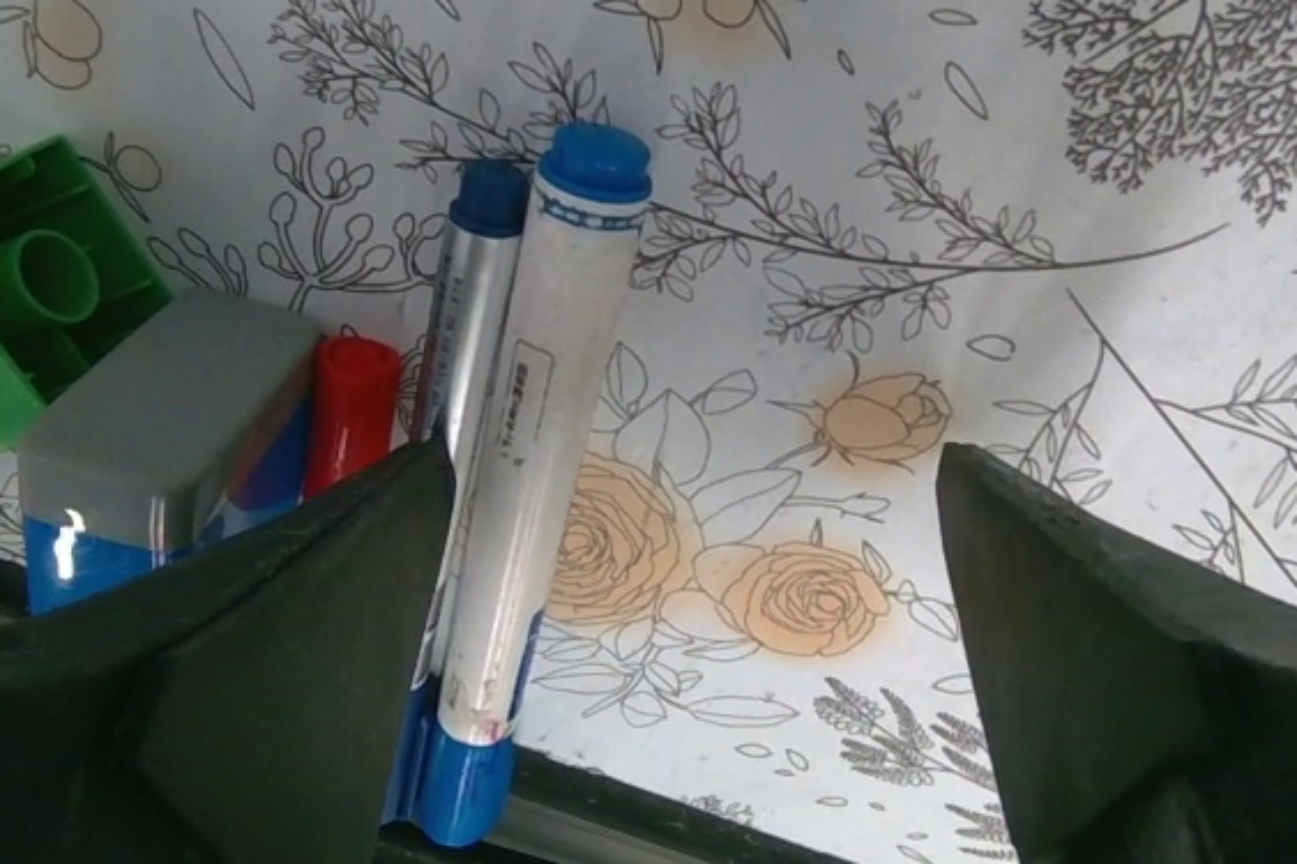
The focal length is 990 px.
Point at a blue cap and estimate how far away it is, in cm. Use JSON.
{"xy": [595, 162], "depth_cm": 12.5}
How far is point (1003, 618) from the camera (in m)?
0.117
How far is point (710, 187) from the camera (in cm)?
13.9
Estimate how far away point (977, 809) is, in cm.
19.7
